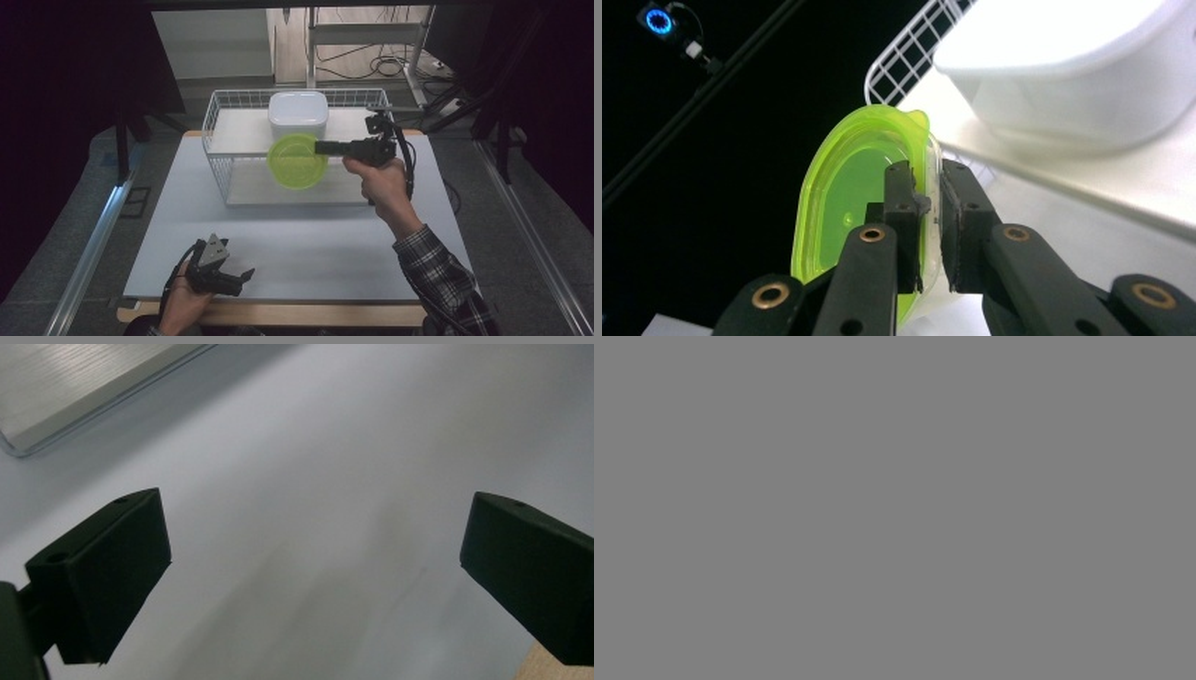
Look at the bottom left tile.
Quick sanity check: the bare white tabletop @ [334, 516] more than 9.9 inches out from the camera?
no
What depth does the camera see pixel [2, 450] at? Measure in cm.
Estimated at 17.6 centimetres.
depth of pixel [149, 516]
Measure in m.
Looks like 0.084 metres.
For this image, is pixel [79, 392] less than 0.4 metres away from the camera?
yes
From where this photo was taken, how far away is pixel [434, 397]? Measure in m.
About 0.187 metres from the camera.
